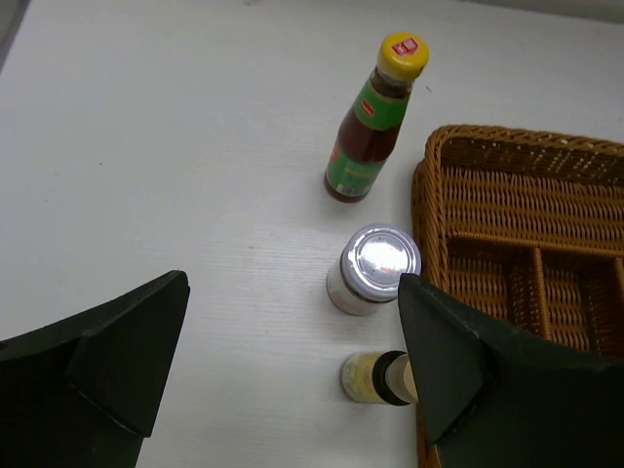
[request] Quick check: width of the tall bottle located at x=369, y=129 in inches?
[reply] 1.6
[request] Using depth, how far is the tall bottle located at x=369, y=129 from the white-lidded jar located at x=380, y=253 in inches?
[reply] 3.9
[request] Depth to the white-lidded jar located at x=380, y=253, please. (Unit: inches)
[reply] 11.9
